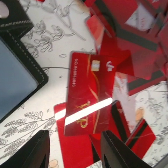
Operator: Taking depth into account, what's the distance between the spot at x=107, y=88 and the spot at x=102, y=83? Give it in cm. Roughly is fine. Number only.
Robot: 1
Operator: Range to the spot at x=132, y=14? Give it in cm. Roughly is fine. Number only.
Robot: 17
Operator: The spot at x=107, y=88 and the spot at x=160, y=112: which is further from the camera?
Robot: spot at x=160, y=112
